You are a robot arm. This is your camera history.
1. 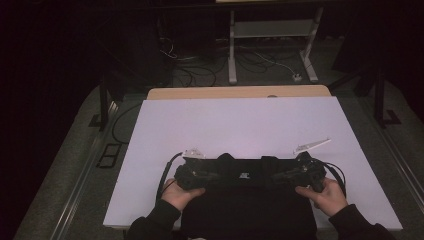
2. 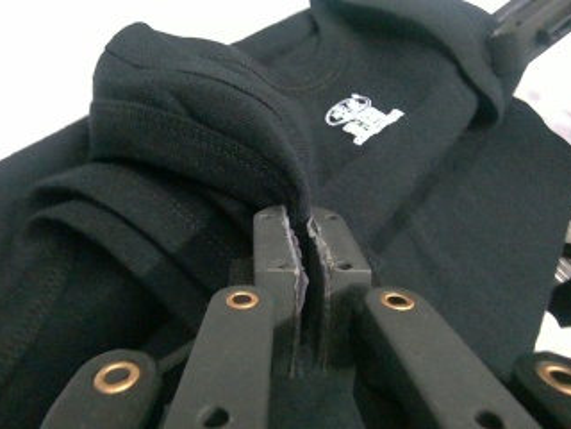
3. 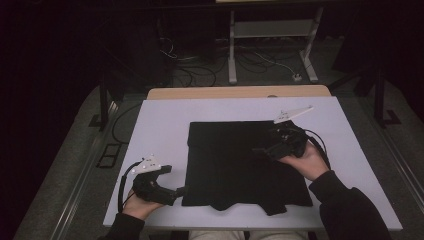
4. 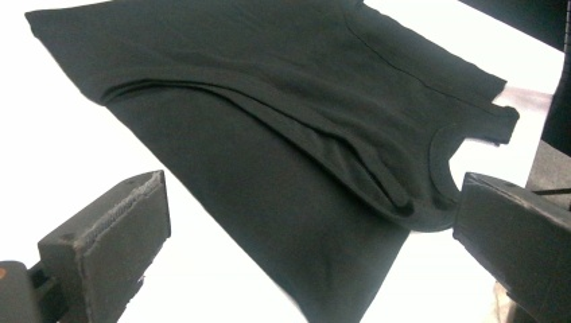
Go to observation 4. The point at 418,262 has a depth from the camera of 18cm.
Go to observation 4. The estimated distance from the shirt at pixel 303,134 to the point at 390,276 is 11cm.
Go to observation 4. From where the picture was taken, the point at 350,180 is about 21cm away.
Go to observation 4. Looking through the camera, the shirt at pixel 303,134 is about 22cm away.
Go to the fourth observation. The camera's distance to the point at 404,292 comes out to 17cm.
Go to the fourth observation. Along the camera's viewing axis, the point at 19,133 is 17cm out.
